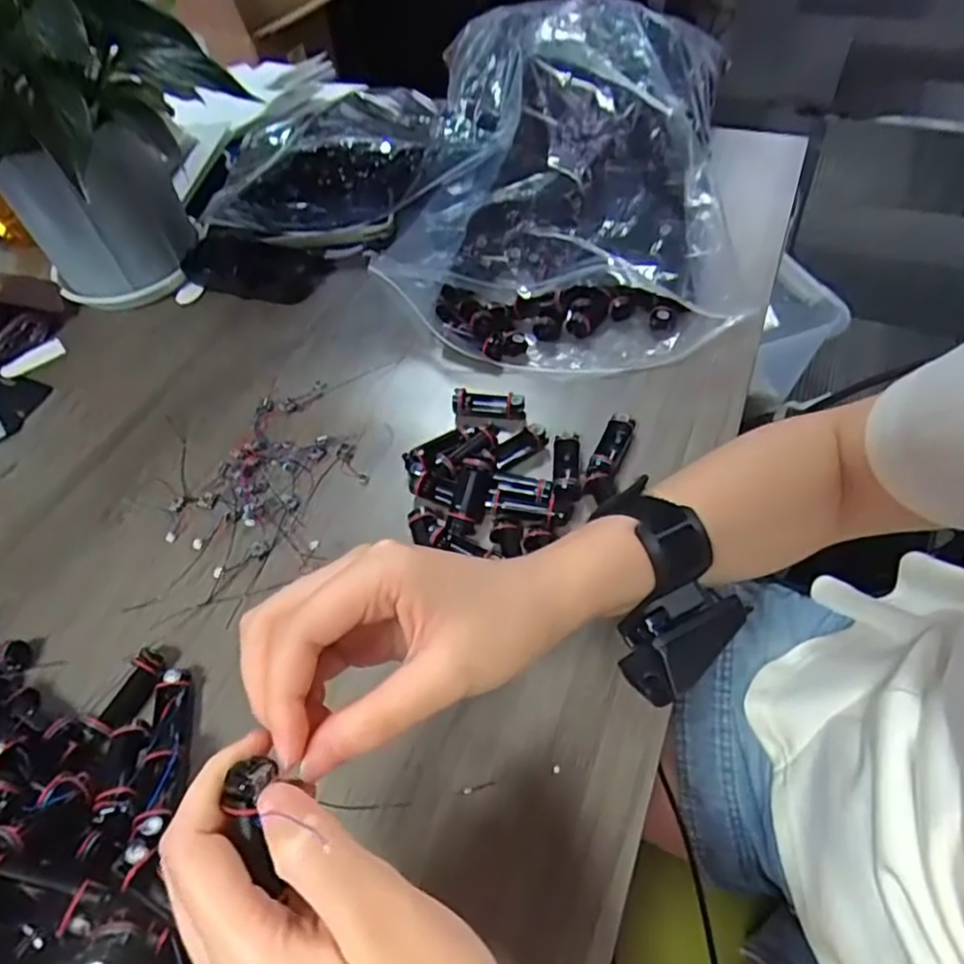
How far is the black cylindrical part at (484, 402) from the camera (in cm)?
44.8
